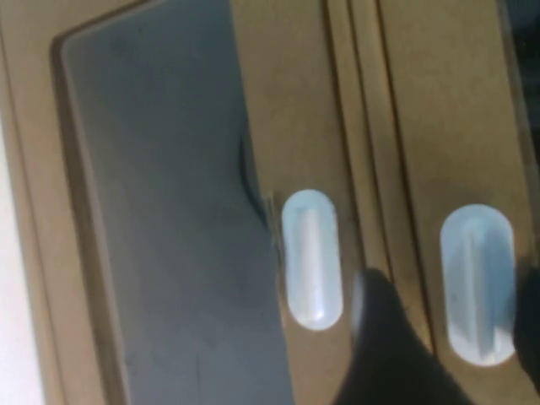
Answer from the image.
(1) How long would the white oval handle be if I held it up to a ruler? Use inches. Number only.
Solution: 1.4
